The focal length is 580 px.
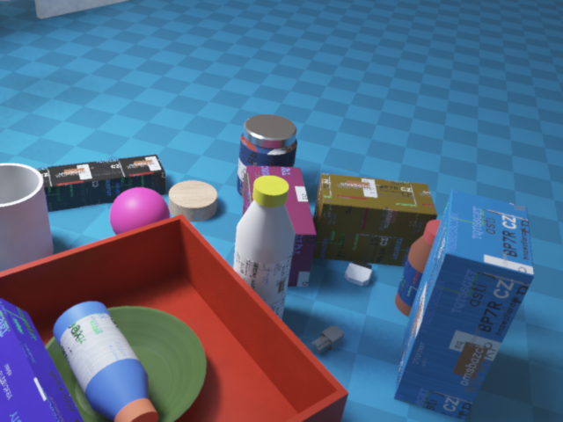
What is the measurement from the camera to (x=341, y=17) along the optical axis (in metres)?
1.45

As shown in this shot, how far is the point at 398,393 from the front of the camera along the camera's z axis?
0.53 m

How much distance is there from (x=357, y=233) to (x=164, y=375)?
268 millimetres

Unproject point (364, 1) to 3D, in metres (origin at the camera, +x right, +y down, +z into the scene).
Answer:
(0.226, -0.571, 1.584)

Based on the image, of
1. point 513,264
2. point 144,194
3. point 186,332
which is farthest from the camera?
point 144,194

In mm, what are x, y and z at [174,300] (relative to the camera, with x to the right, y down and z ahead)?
(-111, 92, 603)

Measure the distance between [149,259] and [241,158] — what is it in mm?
197

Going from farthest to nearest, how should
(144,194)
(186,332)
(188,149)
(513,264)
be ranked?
(188,149), (144,194), (186,332), (513,264)

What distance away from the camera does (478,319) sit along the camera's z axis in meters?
0.46

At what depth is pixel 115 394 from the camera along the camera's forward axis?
43.8 cm

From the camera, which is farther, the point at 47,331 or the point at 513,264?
the point at 47,331

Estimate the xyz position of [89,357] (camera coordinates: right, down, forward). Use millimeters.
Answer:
(-150, 115, 455)

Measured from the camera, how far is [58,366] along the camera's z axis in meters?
0.51

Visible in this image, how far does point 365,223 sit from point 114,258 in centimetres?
27.3

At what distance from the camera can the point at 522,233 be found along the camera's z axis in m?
0.46

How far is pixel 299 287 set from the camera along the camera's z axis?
0.64 metres

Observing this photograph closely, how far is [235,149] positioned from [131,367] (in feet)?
1.55

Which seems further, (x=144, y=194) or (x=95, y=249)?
(x=144, y=194)

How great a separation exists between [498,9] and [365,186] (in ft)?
4.10

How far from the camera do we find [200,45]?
119.4 cm

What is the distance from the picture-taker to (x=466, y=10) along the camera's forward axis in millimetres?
1615

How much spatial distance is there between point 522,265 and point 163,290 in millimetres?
356

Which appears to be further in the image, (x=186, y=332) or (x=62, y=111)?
(x=62, y=111)
